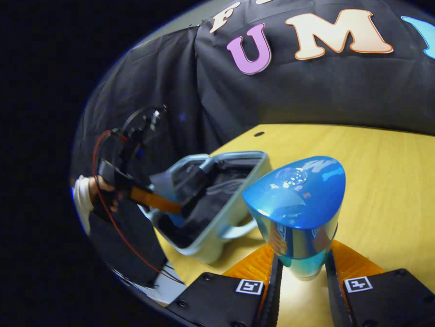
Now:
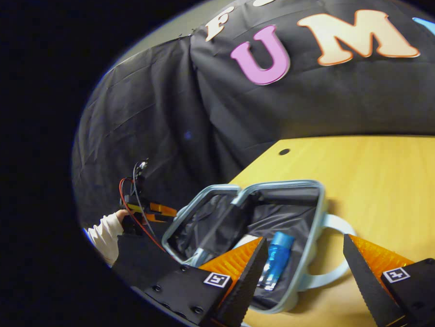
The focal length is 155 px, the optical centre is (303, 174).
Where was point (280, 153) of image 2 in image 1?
[254, 135]
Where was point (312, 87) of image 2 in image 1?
[288, 78]
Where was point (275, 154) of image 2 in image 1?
[251, 136]
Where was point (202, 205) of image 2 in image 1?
[179, 173]
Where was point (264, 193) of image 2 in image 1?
[226, 162]
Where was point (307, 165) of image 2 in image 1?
[272, 146]
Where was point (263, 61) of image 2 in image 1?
[251, 54]
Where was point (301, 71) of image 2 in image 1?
[281, 64]
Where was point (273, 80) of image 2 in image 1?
[257, 71]
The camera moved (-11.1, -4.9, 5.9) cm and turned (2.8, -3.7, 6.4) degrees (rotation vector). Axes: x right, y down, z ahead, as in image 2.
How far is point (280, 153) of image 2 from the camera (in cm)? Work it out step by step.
Match in image 1: (254, 135)
Lens distortion: too large to triangulate
Estimated depth ≈ 69.9 cm
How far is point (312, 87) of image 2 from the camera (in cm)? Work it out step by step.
Match in image 1: (288, 78)
Lens distortion: too large to triangulate
Estimated depth ≈ 51.4 cm
